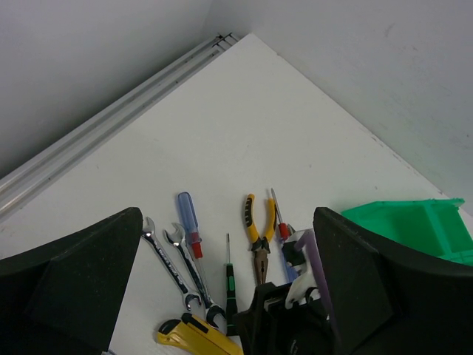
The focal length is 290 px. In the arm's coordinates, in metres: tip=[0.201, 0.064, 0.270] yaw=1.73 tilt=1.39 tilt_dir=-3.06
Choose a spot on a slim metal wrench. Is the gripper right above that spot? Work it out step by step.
Slim metal wrench: pixel (168, 260)
Going straight down, the gripper lands at: (155, 287)
Gap right in the picture ~ 0.014 m
Gap up in the picture ~ 0.036 m
Picture right, in the arm's axes = (cos(yaw), sin(yaw)) = (cos(1.73), sin(1.73)) = (-0.159, 0.987)
Picture up, in the arm's axes = (-sin(yaw), cos(yaw)) = (-0.987, -0.159)
Move = gap right * picture right + gap up * picture up = 0.014 * (-0.159, 0.987) + 0.036 * (-0.987, -0.159) = (-0.038, 0.008) m
Goal = tip + move = (0.201, 0.064) + (-0.038, 0.008) = (0.163, 0.072) m
Distance to move = sqrt((-0.038)**2 + 0.008**2) = 0.039 m
Lined up (within 0.02 m)? 0.039 >= 0.02, so no
